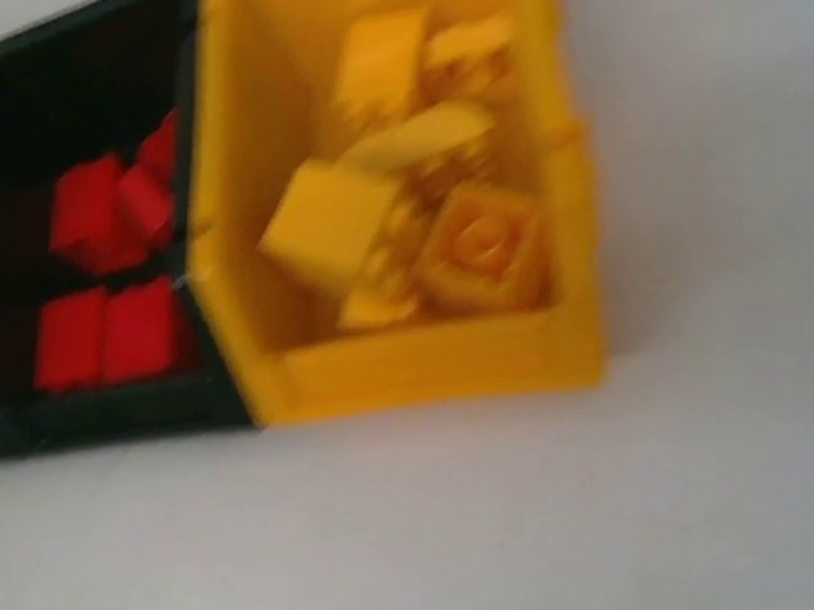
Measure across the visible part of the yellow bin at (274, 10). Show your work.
Real size: about 12.6 cm
Opposite edges: (193, 192), (592, 171)
Size in the image = sqrt((592 - 193)^2 + (192 - 171)^2) = 400 px
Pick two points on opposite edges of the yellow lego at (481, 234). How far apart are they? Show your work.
Real size: about 4.1 cm
Opposite edges: (481, 185), (481, 310)
Size in the image = 310 - 185 = 125 px
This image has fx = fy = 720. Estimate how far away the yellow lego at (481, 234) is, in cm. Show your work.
Distance = focal length * real size / size in the image = 720 * 4.1 / 125 = 23.6 cm
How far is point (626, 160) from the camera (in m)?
0.27
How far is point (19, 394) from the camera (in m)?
0.30
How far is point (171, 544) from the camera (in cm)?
30.2
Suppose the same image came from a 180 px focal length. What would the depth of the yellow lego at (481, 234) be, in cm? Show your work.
Distance = focal length * real size / size in the image = 180 * 4.1 / 125 = 5.9 cm
